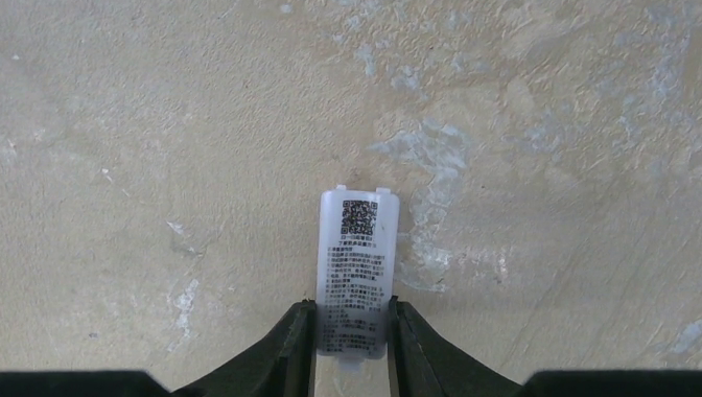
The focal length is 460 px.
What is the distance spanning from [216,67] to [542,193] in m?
0.115

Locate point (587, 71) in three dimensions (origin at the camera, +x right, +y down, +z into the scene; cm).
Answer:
(7.6, -4.1, 14.6)

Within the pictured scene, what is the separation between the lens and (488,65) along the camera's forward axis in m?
0.145

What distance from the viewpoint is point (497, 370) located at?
16.9 centimetres

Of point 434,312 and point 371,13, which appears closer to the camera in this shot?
point 371,13

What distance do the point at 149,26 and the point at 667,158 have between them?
6.83 inches

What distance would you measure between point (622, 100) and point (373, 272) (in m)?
0.099

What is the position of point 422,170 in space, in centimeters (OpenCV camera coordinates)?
(2.4, -0.9, 15.2)

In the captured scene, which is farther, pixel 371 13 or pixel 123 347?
pixel 123 347

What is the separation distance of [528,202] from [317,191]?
2.85 inches

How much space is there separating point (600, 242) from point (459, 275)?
5.2cm

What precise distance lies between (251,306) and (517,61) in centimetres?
12.2

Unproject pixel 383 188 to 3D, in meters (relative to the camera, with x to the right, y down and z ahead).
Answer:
(0.010, -0.003, 0.140)

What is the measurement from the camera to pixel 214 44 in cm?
14.2

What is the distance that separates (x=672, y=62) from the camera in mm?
146

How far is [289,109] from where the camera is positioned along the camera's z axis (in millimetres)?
146

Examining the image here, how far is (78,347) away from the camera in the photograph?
0.163 meters

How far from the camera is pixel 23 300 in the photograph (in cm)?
15.8

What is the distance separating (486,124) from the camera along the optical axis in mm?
149

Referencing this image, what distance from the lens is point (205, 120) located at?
14.6 cm
